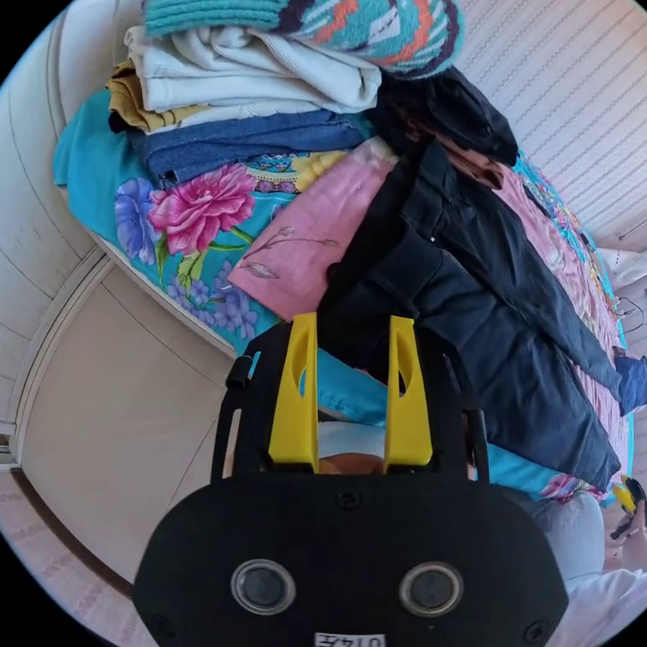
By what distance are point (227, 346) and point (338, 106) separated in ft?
1.132

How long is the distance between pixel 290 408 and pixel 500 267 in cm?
33.2

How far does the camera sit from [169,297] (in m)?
0.243

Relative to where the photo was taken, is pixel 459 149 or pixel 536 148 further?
pixel 536 148

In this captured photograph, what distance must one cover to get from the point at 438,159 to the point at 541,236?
1.367ft

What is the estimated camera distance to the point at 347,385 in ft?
0.764

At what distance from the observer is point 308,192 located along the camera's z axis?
0.225 metres

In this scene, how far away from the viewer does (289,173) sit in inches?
9.25

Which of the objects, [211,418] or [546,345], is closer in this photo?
[546,345]

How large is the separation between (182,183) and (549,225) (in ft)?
3.178

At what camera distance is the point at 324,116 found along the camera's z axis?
252 mm

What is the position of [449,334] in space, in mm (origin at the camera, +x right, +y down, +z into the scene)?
(121, 11, 208)

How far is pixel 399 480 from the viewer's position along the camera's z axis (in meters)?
0.049

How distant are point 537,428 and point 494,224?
0.316 m

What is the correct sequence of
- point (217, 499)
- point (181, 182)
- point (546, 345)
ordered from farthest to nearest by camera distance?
point (546, 345)
point (181, 182)
point (217, 499)

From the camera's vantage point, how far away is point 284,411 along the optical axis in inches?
2.97

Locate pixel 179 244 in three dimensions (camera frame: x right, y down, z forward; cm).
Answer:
(-14.9, -7.7, 21.1)

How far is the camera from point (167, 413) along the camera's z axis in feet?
1.986

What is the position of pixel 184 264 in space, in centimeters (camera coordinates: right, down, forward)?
(-14.3, -5.7, 21.7)

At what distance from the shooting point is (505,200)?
40.2 cm

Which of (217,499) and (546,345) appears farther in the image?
(546,345)

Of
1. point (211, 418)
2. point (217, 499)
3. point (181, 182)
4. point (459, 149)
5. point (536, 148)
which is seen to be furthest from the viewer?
point (536, 148)

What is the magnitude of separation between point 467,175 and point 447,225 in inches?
9.78
